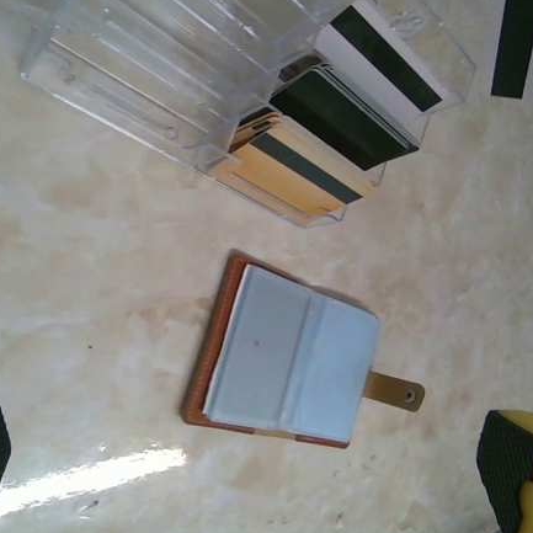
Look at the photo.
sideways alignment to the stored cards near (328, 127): Right 1.8 in
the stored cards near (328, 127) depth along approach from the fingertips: 7.5 in
